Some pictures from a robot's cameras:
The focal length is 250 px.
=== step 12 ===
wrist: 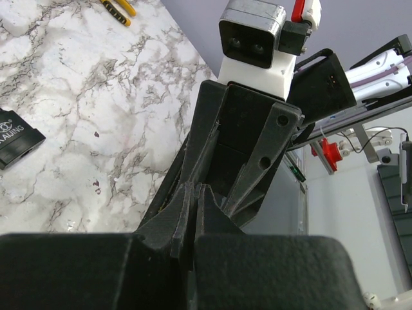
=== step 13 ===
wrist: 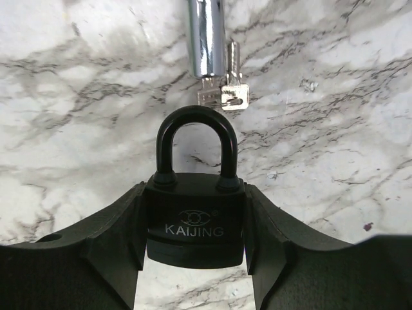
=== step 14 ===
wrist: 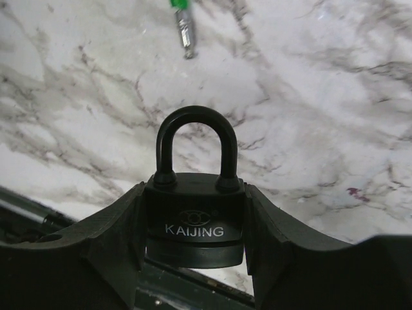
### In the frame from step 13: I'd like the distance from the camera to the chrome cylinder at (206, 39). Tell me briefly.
Maybe 5.3 inches.

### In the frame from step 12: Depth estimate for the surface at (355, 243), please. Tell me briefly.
The surface at (355, 243) sits about 65.4 inches away.

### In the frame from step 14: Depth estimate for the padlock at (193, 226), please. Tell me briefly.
Maybe 5.0 inches.

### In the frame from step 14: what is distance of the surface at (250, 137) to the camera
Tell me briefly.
Roughly 8.7 inches.

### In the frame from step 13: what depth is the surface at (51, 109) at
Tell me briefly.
Around 6.6 inches.

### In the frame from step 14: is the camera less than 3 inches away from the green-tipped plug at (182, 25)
No

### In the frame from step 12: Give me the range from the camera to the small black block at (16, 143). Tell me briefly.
Close to 11.1 inches.

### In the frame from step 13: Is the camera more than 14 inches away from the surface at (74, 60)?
No

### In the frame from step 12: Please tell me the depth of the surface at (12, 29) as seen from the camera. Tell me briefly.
Somewhere near 13.6 inches.

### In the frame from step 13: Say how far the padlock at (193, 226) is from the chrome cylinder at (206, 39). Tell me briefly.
Best guess: 3.8 inches.

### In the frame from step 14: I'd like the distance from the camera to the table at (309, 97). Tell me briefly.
The table at (309, 97) sits about 7.6 inches away.

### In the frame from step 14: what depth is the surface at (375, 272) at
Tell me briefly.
1.4 inches.

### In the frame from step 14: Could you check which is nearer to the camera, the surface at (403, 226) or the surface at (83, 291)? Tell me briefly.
The surface at (83, 291) is closest.

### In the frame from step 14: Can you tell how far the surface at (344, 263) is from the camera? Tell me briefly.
Roughly 1.7 inches from the viewpoint.

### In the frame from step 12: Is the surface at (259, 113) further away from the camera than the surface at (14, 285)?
Yes

